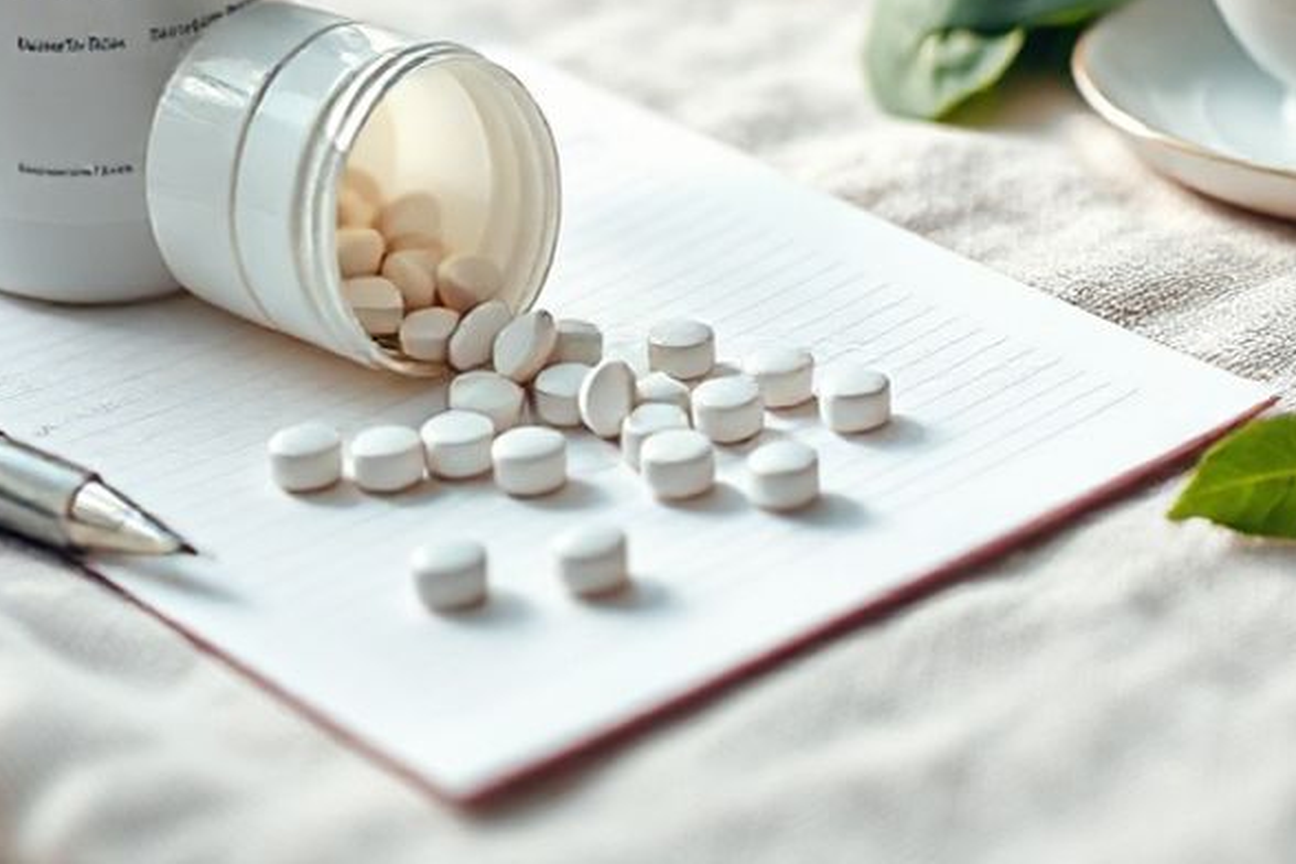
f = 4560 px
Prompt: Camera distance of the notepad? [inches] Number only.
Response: 24.5

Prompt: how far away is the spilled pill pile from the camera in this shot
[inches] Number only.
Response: 26.0

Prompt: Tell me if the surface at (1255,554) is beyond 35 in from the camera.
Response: no

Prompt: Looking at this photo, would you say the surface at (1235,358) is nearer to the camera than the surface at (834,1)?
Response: yes

